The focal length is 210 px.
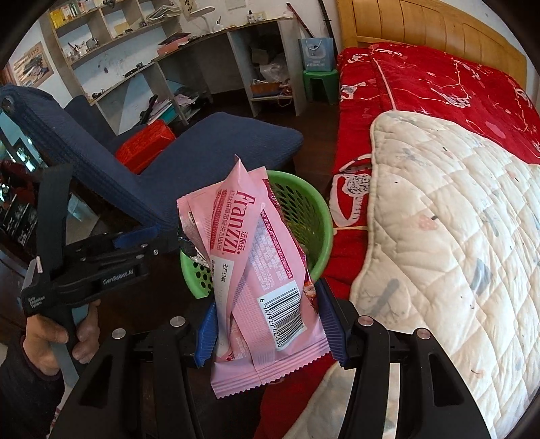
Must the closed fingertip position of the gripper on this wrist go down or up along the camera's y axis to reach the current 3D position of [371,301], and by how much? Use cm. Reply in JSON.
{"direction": "down", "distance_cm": 3.3}

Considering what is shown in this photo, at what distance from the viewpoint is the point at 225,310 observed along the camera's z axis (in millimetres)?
87

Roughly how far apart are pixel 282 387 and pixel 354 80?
989mm

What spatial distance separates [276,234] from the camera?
4.04 inches

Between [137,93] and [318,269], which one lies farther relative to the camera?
[137,93]

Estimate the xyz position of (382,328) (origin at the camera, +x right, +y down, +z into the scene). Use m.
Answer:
(0.044, 0.038, 0.066)

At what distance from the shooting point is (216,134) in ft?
1.870

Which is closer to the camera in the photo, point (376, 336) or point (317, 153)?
point (376, 336)

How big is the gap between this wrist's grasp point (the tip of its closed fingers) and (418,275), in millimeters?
147

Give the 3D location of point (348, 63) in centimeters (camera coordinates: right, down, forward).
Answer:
(42.4, -89.0, 78.9)

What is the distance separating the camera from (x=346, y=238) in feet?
0.934

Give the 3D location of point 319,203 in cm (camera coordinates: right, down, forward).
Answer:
(8.1, -4.3, 32.6)

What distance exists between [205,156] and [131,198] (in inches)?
10.80

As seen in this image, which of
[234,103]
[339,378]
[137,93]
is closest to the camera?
[339,378]

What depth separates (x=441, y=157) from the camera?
234 mm

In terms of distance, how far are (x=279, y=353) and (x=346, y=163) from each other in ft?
1.246

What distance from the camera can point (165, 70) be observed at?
4.584 feet

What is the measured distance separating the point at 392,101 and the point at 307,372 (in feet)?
1.971

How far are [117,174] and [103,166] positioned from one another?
6.0cm

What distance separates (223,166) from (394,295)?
0.440 meters

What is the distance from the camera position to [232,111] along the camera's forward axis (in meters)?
1.626

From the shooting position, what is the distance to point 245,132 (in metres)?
0.541

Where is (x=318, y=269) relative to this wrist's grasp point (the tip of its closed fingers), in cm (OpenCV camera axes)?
(6.6, 1.8, 14.6)

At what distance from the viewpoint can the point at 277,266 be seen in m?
0.099

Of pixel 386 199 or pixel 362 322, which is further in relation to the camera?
pixel 386 199

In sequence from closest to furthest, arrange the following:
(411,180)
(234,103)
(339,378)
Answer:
(339,378) → (411,180) → (234,103)

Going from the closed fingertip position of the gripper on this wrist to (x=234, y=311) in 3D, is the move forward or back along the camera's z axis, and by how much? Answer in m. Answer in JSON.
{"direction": "back", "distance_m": 0.040}
